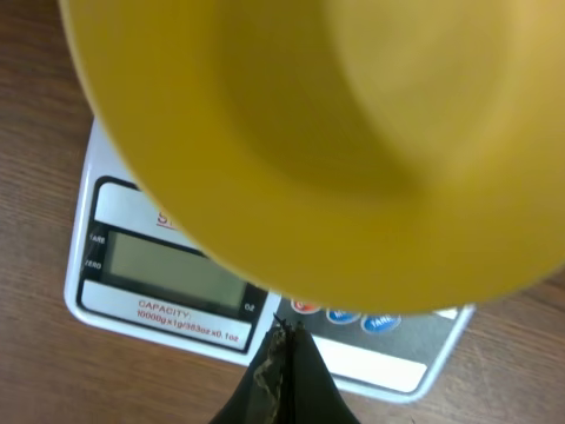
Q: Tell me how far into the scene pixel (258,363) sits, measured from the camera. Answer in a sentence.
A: The range from the camera to pixel (258,363) is 3.0 in.
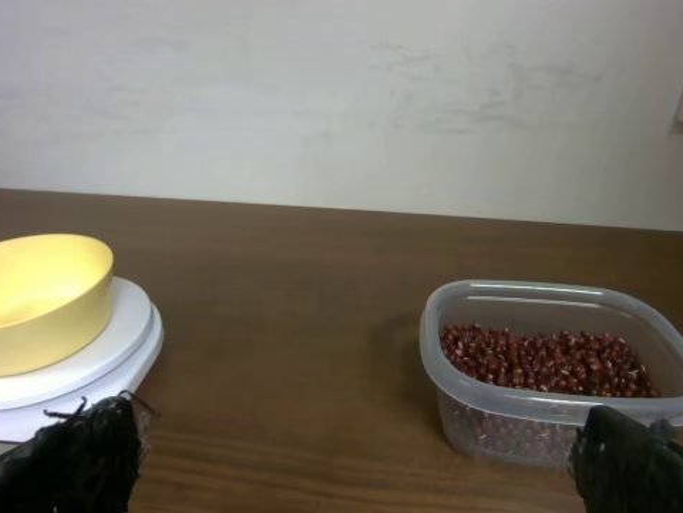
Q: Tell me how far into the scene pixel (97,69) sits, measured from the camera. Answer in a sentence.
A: The range from the camera to pixel (97,69) is 23.1 in.
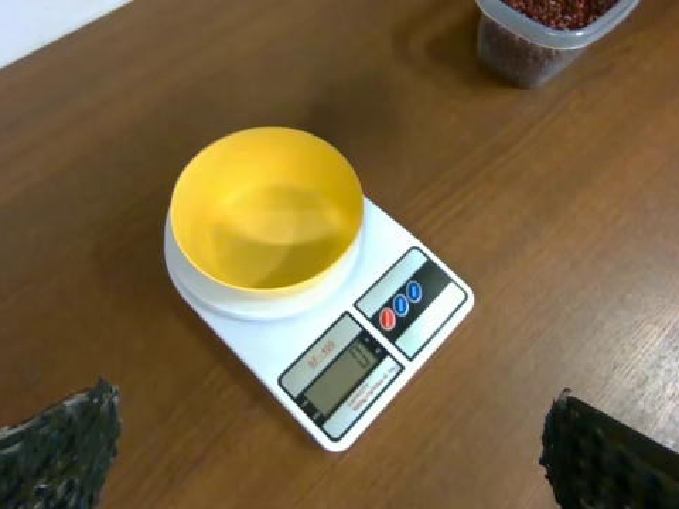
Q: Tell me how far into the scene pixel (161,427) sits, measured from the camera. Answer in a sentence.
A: The range from the camera to pixel (161,427) is 12.0 in.
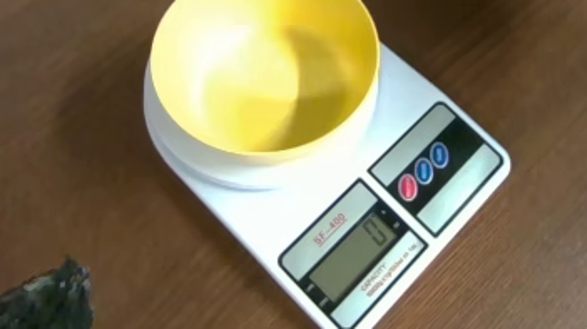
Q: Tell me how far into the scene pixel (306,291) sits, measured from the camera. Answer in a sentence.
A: The range from the camera to pixel (306,291) is 12.0 in.
